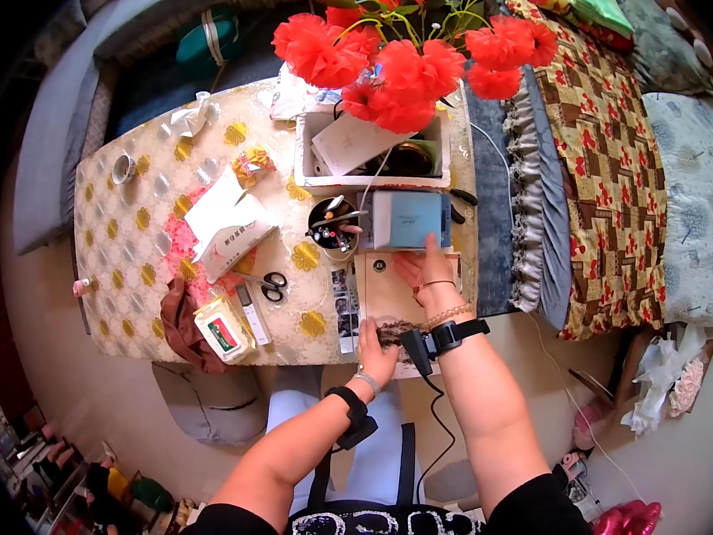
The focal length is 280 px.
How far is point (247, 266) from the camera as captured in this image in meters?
0.598

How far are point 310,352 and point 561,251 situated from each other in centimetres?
77.4

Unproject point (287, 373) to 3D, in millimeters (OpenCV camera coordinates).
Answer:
(-248, 370, 896)

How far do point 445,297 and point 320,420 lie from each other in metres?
0.239

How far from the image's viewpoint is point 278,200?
0.577 m

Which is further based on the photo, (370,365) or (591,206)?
(591,206)

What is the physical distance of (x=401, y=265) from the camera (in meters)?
0.468

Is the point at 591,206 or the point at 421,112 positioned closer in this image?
the point at 421,112

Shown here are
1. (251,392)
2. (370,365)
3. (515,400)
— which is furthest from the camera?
(251,392)

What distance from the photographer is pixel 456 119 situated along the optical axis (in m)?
0.545

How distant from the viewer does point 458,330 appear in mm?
334

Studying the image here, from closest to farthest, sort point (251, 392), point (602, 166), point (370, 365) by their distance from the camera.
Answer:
point (370, 365) → point (602, 166) → point (251, 392)

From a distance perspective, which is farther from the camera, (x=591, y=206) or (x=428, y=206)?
(x=591, y=206)

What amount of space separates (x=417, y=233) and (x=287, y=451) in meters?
0.377

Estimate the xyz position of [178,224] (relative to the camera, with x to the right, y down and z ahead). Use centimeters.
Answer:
(-45.1, -11.4, 58.2)

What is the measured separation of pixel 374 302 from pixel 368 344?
11.2cm

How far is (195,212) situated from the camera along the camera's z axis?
1.872ft

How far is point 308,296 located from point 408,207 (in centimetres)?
30.2

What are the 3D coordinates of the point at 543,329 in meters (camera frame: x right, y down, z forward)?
(0.927, 0.294, 1.105)

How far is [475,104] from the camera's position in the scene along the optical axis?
0.939 metres

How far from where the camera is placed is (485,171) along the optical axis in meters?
0.984

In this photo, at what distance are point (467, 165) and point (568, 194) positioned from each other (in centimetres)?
37.5

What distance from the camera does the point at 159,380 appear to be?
0.986 m
